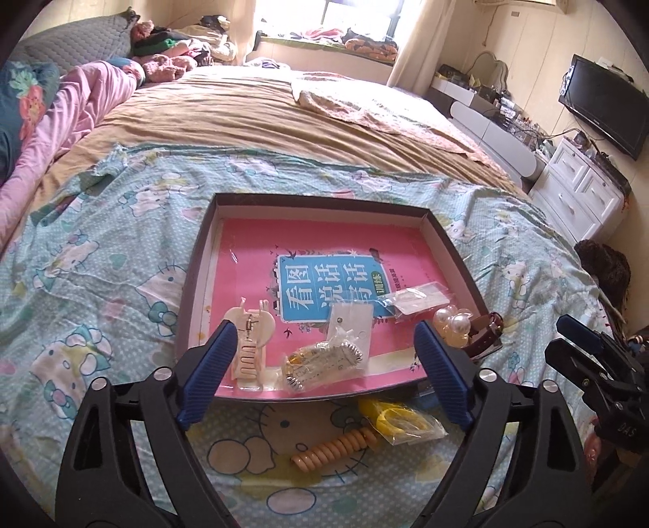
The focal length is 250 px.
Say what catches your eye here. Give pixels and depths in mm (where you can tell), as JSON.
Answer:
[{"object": "tan spiral hair tie", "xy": [336, 445]}, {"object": "shallow dark-rimmed tray", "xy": [194, 260], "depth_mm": 210}, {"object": "clear bag", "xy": [399, 418]}, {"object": "hello kitty bedsheet", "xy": [101, 260]}]

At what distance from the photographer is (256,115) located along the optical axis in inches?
21.95

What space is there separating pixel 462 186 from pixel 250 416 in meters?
0.60

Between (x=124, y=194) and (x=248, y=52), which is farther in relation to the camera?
(x=248, y=52)

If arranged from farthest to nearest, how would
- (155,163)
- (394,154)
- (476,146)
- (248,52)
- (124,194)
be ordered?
(248,52) > (476,146) > (394,154) > (155,163) > (124,194)

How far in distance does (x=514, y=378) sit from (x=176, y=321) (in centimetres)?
38.6

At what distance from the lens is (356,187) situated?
40.6 centimetres

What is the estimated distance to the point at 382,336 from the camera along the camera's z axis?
0.23 m

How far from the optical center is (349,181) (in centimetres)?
41.3

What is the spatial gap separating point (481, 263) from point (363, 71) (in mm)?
2683

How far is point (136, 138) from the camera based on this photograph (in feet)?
1.37

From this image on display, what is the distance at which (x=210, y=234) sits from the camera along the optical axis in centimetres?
25.9

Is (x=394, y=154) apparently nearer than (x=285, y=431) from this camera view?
No

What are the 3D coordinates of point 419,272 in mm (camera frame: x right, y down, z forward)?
(123, 17, 306)

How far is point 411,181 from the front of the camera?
0.47 meters

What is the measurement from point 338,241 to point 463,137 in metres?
1.00

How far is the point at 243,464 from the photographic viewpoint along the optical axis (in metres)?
0.13

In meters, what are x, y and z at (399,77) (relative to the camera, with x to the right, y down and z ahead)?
(0.797, -1.919, 2.040)
